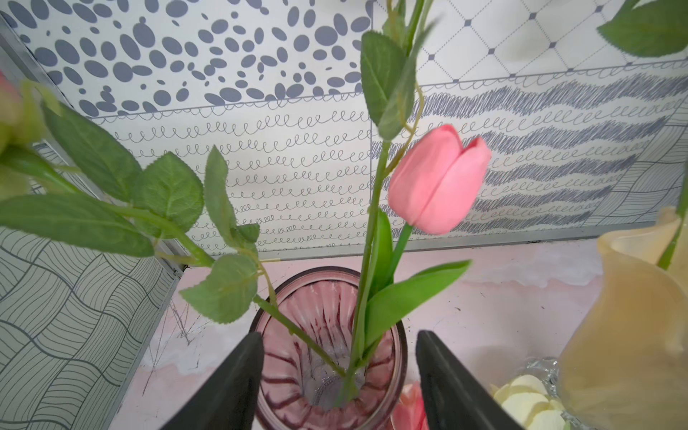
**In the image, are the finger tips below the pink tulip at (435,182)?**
Yes.

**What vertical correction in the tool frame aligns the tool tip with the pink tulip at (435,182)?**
0.054 m up.

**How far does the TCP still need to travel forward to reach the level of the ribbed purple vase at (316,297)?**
Approximately 0.073 m.

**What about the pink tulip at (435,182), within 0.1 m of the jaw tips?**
Yes.

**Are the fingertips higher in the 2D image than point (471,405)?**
Yes.

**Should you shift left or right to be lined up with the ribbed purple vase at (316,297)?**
Left.

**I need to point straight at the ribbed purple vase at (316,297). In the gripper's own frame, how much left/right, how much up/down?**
0.017 m to the left; 0.051 m down.

